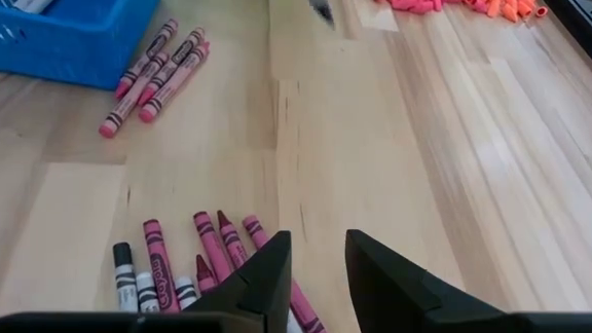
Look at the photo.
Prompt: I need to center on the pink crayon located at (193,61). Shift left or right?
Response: left

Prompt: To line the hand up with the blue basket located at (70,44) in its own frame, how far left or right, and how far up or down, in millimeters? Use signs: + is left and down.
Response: 138, -65

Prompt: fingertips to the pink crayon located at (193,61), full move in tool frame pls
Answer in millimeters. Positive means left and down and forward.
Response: 84, -55, 168

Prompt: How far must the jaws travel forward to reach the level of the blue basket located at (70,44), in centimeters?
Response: 11.0

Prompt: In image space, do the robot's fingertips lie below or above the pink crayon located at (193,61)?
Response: Below

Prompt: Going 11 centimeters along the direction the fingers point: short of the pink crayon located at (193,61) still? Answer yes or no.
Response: Yes

